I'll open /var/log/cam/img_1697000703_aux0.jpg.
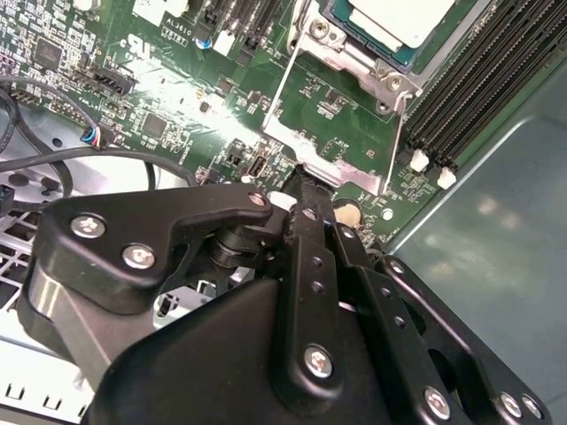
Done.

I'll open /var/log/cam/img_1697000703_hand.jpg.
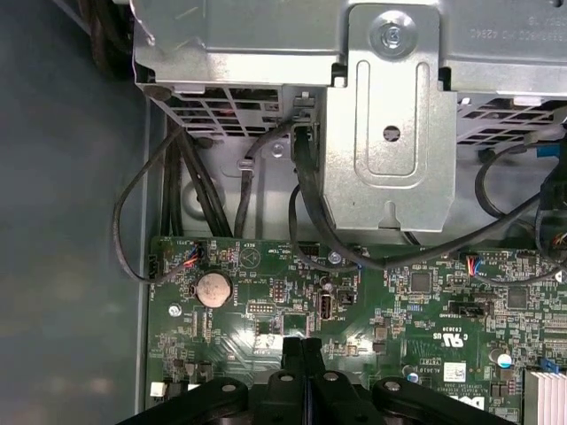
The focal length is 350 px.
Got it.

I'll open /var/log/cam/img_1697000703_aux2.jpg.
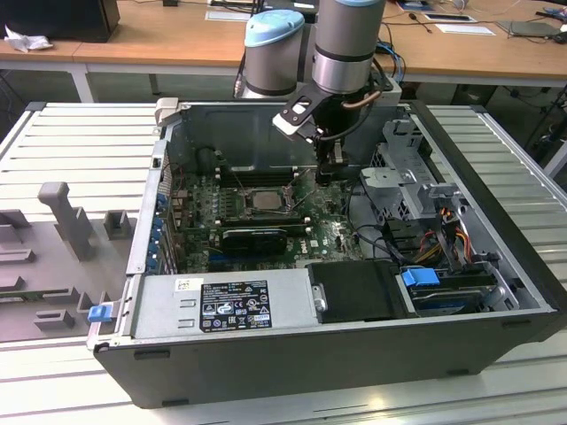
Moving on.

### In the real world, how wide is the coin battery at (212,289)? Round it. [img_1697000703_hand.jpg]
2 centimetres

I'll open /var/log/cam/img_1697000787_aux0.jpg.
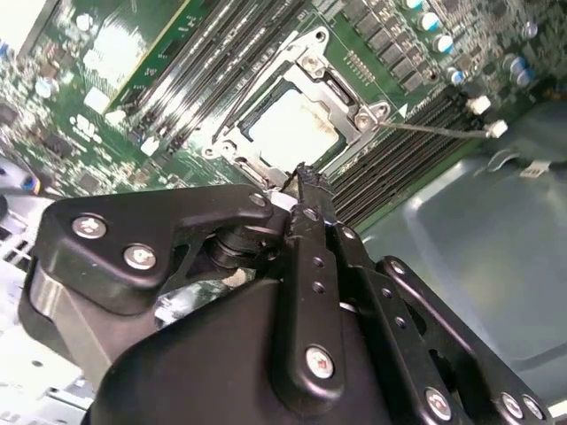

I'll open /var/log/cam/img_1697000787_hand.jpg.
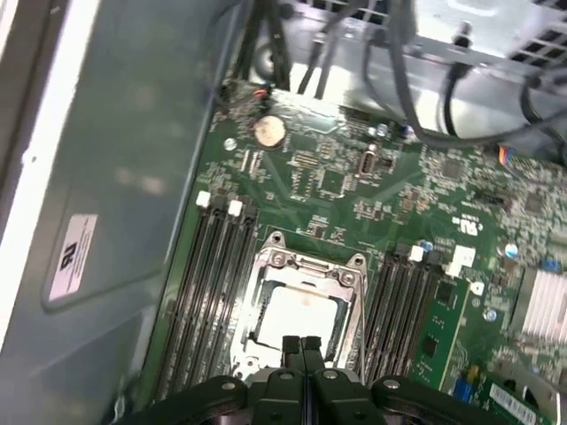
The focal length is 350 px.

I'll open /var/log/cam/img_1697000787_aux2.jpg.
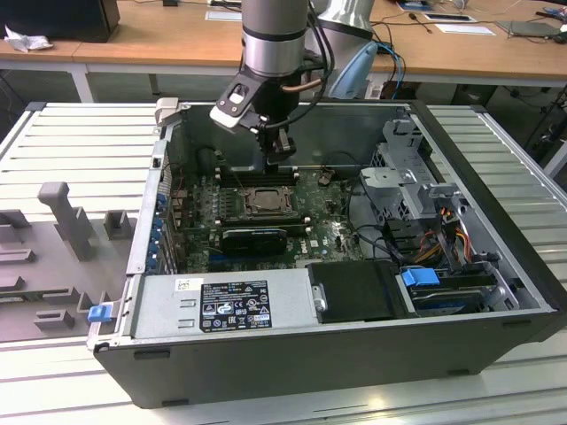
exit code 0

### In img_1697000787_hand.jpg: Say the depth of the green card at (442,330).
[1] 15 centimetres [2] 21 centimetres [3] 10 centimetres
[2] 21 centimetres

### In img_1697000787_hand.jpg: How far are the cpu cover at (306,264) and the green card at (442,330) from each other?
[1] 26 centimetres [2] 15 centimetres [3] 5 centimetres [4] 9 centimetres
[4] 9 centimetres

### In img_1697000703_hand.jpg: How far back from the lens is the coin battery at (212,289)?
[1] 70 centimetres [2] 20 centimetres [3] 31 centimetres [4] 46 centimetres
[2] 20 centimetres

